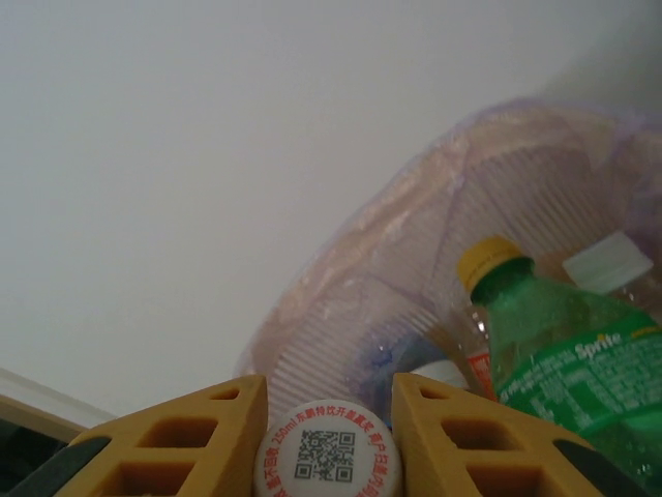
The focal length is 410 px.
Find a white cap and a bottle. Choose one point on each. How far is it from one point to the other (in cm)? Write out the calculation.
White cap: at (612, 263), depth ~ 18.6 cm
Bottle: at (575, 354), depth ~ 13.8 cm
Gap across the image ~ 5.5 cm
Depth gap = 18.6 - 13.8 = 4.8 cm
Distance = sqrt(gap across the image**2 + depth gap**2) = sqrt(5.5**2 + 4.8**2) = 7.3 cm
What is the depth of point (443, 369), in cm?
21.3
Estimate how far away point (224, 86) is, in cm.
39.4
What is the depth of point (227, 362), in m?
0.628
